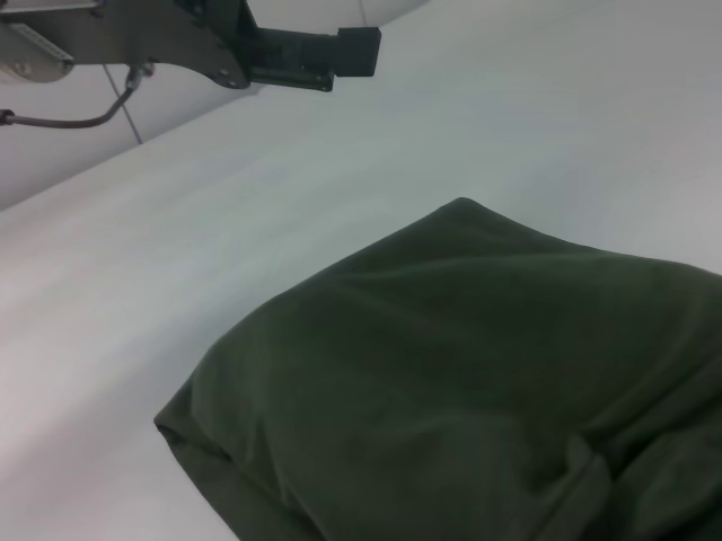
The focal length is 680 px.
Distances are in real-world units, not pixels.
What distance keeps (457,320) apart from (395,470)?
0.098 meters

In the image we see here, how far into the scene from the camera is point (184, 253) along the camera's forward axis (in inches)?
21.99

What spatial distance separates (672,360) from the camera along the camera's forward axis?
29.2cm

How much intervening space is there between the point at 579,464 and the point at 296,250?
0.960 ft

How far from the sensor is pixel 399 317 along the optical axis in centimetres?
37.0

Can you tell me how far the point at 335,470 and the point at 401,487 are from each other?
0.031m

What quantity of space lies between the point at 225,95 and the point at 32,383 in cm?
56.2

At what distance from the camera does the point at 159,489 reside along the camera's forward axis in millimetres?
335

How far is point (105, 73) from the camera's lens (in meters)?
0.820

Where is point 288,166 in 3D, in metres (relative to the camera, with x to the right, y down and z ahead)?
(-0.077, -0.102, 0.660)

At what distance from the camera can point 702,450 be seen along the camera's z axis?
257 millimetres

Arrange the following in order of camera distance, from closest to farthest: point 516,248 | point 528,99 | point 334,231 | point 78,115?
point 516,248
point 334,231
point 528,99
point 78,115

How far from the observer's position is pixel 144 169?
77.1 centimetres

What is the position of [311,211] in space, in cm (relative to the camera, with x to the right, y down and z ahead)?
(-4.6, -5.0, 55.6)

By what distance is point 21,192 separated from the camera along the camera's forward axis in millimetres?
806

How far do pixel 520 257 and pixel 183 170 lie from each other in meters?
0.455

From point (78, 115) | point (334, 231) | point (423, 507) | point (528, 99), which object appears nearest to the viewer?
point (423, 507)

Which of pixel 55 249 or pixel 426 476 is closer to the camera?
pixel 426 476

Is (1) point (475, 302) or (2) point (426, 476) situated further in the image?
(1) point (475, 302)

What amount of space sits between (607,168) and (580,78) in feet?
0.624

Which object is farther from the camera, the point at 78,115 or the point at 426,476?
the point at 78,115

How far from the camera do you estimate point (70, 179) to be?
814 millimetres

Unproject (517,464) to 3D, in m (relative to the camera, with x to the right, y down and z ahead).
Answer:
(0.058, 0.076, 0.269)
